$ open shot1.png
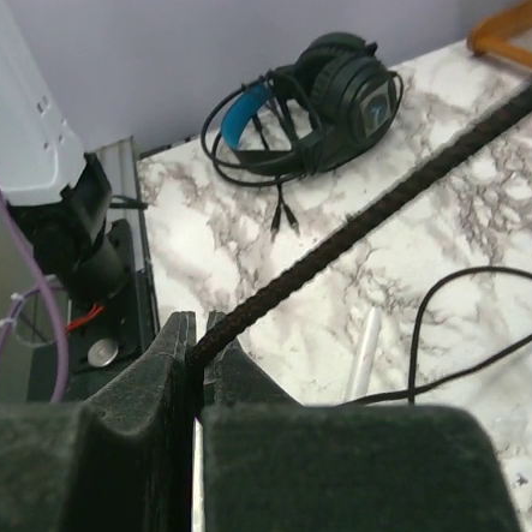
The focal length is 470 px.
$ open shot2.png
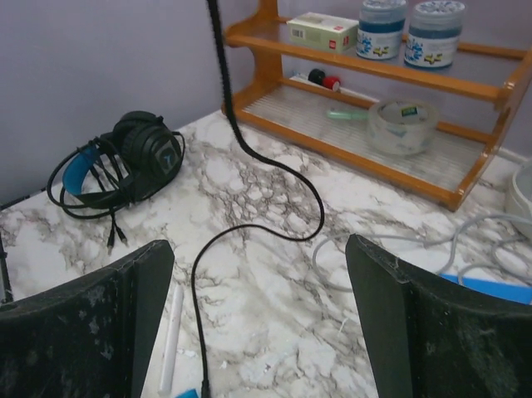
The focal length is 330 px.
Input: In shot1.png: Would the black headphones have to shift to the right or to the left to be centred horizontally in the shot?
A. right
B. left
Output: B
